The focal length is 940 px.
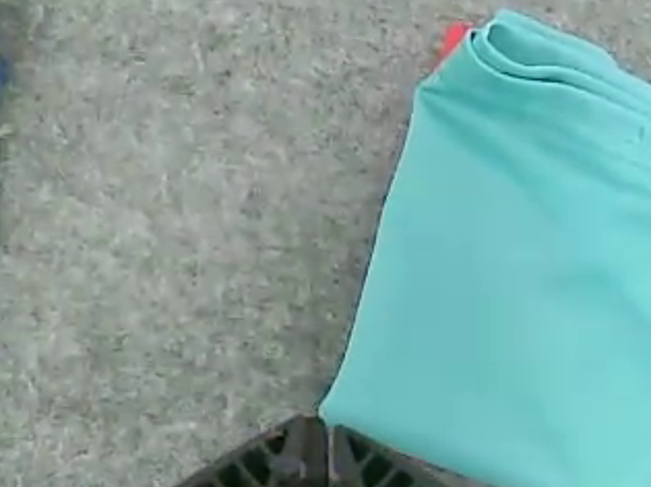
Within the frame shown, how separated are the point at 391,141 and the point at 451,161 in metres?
0.040

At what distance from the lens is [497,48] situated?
0.329 metres

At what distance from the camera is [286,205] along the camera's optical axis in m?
0.342

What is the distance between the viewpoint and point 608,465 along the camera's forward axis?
12.00 inches

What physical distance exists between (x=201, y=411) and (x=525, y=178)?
0.453 ft

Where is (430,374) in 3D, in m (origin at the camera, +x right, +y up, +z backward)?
(0.035, -0.043, -0.304)

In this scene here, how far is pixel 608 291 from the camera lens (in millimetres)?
323

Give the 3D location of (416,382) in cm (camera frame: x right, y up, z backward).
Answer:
(3.0, -4.6, -30.3)

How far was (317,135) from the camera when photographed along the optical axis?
13.88 inches

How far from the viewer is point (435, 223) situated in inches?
12.58

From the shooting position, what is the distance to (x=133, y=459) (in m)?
0.303

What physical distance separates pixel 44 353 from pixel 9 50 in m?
0.107

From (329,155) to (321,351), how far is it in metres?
0.075

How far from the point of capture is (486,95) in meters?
0.329
